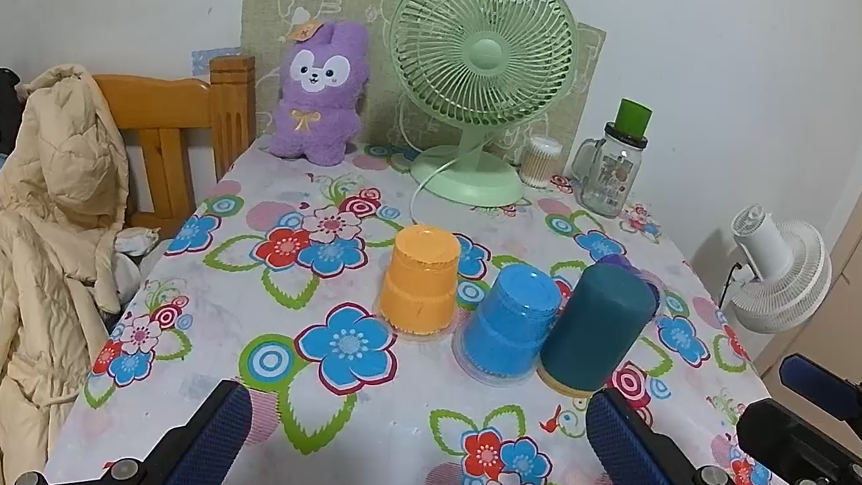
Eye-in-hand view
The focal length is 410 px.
[request] how long the orange cup at (416,300) in real life
Answer in millimetres. Number only.
[reply] 90
[request] the orange cup at (416,300), width
Answer in millimetres. Number only.
[reply] 58
[request] What's the spatial distance between the blue cup at (500,342) and the orange cup at (416,300) in millimetres? Number only.
[reply] 75
[request] Which is closer: the fan at (482,36), the orange cup at (416,300)?
[reply] orange cup
[request] In the real world, how long is the blue cup at (500,342) in millimetres? Number only.
[reply] 103
